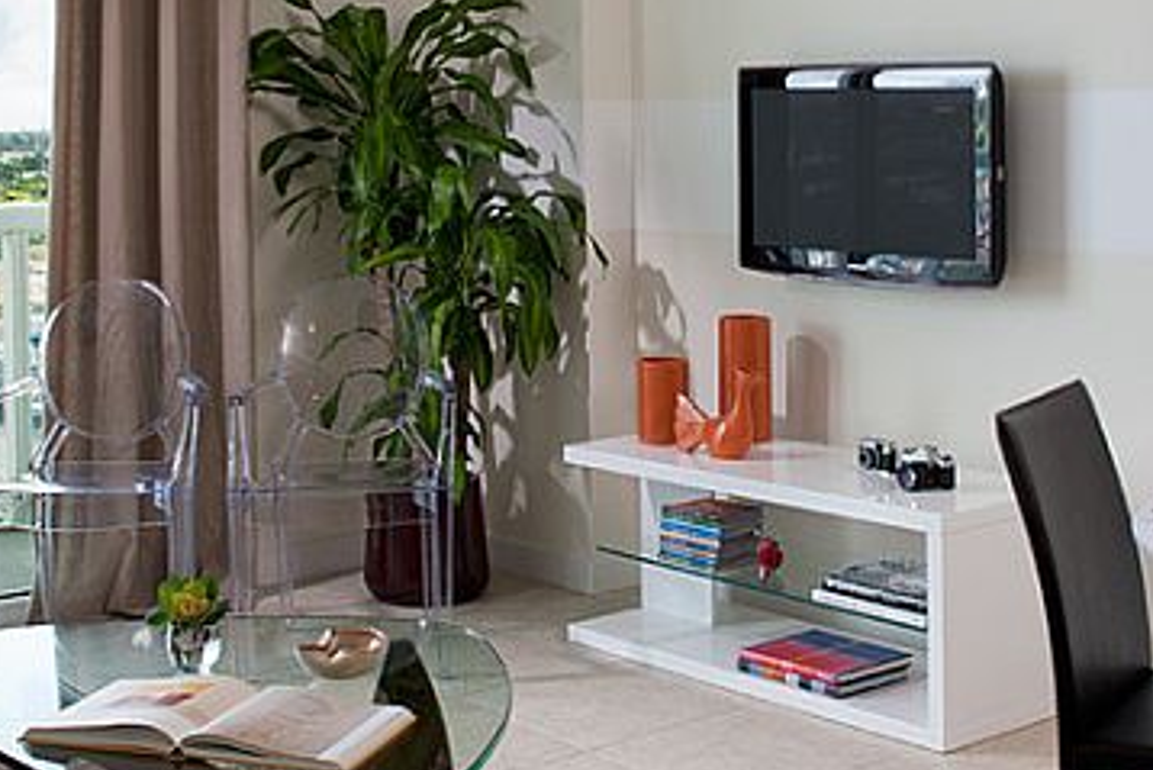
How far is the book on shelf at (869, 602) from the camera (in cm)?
466.0
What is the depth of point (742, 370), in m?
5.012
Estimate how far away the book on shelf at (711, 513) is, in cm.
507.0
